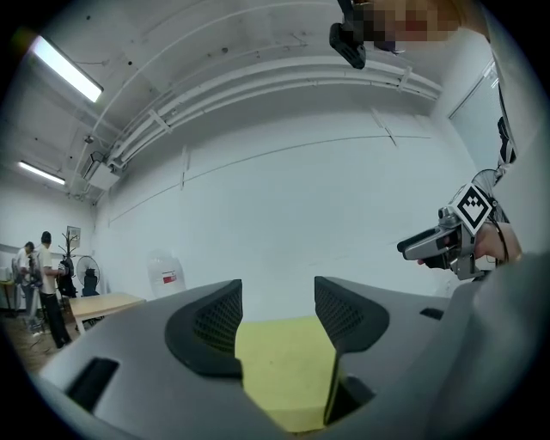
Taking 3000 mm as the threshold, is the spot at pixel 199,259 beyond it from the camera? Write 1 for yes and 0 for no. 0
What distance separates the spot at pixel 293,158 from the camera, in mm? 1165 mm.
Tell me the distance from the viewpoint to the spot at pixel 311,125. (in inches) 48.4 in.
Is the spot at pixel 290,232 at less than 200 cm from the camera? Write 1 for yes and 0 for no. 1
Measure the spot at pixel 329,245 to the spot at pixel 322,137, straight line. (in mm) 1080 mm.
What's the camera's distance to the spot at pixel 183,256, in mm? 1141 mm.
